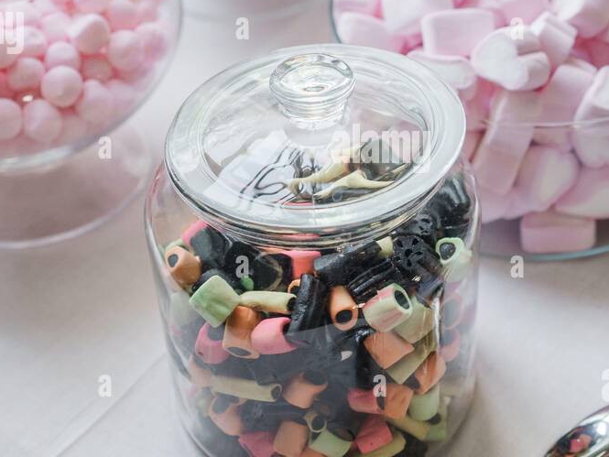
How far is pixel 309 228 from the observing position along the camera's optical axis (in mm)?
605

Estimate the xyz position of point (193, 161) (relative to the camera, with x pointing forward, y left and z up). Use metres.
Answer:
(0.65, 0.06, 0.04)

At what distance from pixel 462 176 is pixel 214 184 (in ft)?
0.55

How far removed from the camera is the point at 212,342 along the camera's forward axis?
646 mm

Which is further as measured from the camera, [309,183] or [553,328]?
[553,328]

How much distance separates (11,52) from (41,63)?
0.02 meters

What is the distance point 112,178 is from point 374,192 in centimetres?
39

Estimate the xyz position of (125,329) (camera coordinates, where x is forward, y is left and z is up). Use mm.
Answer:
(841, 133, -74)

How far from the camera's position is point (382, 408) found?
2.18 ft

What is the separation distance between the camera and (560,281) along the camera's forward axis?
0.84 meters

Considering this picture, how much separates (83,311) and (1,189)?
169 millimetres

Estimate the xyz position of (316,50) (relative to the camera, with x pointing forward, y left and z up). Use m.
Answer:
(0.71, -0.01, 0.11)

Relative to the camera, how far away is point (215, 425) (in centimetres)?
71

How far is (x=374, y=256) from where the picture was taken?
64cm

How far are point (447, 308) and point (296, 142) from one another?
135 mm

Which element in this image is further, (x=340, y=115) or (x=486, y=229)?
(x=486, y=229)

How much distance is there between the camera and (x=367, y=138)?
0.67 metres

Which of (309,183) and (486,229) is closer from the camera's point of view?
(309,183)

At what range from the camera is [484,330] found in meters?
0.82

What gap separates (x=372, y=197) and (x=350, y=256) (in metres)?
0.04

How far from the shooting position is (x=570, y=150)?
0.82 m
